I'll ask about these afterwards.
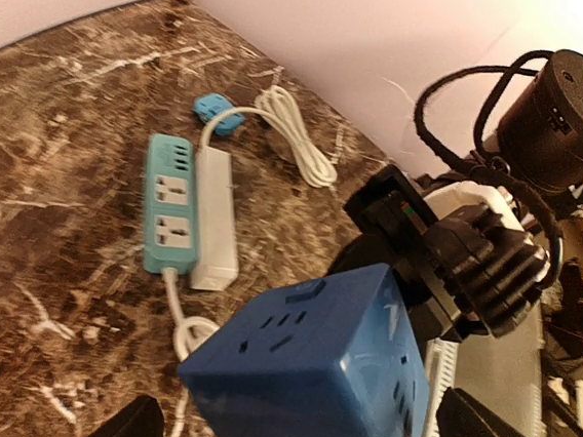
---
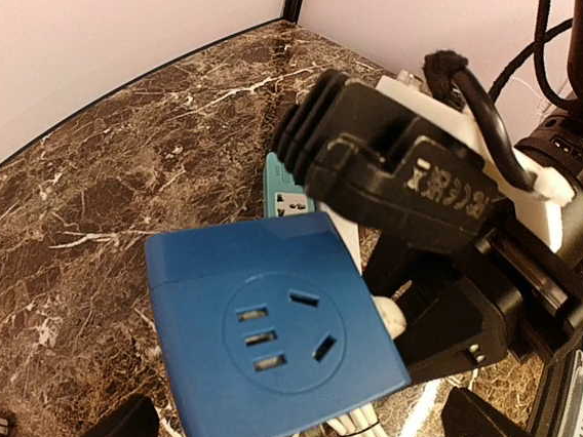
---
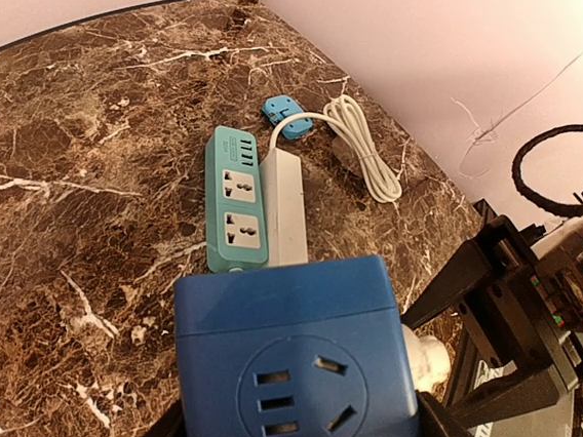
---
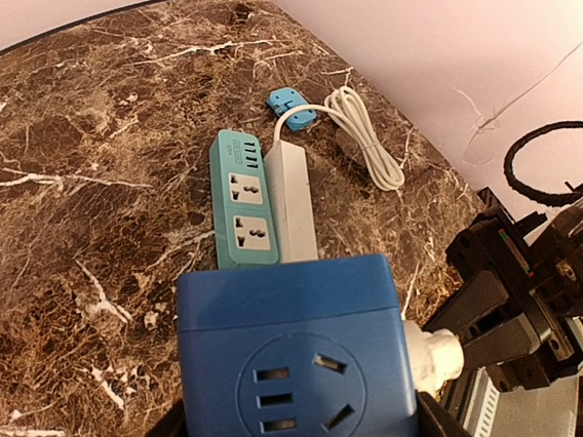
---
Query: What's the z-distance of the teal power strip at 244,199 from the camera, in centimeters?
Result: 34.3 cm
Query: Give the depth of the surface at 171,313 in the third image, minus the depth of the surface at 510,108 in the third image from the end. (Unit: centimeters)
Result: -31.6 cm
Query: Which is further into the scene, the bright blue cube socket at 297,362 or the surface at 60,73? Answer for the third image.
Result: The surface at 60,73
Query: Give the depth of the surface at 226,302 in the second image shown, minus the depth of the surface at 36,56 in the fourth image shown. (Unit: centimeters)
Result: -24.3 cm
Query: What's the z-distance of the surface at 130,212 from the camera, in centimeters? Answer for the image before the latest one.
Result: 30.2 cm
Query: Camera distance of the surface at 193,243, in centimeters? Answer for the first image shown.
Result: 33.2 cm
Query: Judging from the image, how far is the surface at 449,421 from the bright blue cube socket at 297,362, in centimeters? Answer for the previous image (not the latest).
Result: 4.1 cm
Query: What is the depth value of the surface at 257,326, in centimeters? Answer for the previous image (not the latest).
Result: 8.2 cm
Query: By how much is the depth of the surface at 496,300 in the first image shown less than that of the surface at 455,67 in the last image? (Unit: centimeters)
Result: 55.1 cm
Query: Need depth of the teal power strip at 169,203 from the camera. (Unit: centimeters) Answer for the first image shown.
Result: 34.1 cm
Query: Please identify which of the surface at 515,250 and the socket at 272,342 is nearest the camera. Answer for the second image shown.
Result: The socket at 272,342
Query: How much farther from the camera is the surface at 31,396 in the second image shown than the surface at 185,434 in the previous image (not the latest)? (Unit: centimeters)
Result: 15.0 cm
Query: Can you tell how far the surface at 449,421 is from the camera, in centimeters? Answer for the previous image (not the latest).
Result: 7.0 cm
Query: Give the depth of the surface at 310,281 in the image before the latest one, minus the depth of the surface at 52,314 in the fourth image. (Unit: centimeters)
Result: -14.3 cm
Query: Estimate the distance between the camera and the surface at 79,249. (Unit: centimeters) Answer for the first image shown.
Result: 29.3 cm
